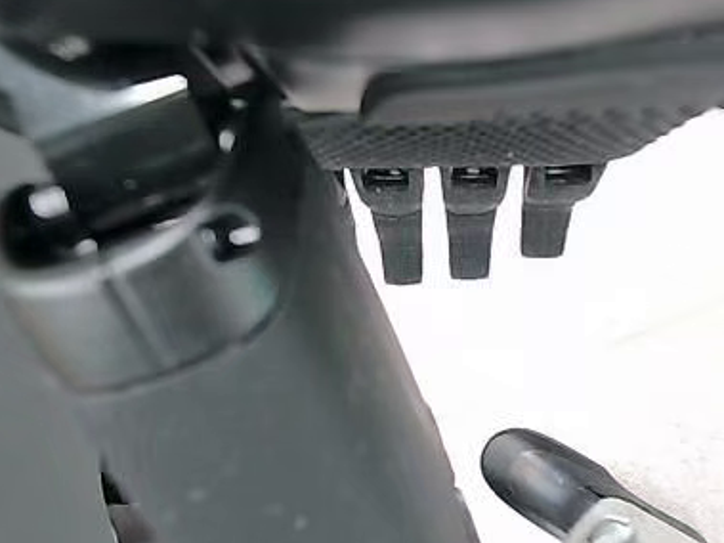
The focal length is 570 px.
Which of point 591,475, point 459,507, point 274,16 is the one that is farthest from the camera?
point 591,475

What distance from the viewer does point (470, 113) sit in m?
0.07

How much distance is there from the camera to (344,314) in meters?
0.07

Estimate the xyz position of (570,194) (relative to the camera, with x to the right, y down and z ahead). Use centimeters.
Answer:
(4.7, -1.7, 13.0)

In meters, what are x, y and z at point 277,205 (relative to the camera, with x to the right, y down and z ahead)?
(-0.009, -0.007, 0.062)

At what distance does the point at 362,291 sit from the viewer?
7.2 centimetres

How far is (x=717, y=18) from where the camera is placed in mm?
56

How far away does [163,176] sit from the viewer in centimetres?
5.8

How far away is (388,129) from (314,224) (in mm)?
18

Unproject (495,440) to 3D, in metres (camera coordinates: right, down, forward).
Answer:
(0.115, 0.148, 0.475)

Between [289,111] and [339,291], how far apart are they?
0.068 feet

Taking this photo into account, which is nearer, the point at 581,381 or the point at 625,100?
the point at 625,100

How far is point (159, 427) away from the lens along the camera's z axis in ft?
0.20

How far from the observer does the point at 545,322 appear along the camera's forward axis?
0.48 meters

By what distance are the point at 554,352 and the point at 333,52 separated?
0.46 metres

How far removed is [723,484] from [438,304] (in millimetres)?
273

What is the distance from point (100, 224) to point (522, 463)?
1.522ft

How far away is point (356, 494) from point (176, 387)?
0.03 m

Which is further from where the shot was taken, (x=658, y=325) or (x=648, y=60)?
(x=658, y=325)

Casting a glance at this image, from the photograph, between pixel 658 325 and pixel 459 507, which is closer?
pixel 459 507

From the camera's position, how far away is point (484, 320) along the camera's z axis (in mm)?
502

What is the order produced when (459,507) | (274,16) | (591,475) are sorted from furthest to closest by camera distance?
(591,475) → (459,507) → (274,16)

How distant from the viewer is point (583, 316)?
475mm
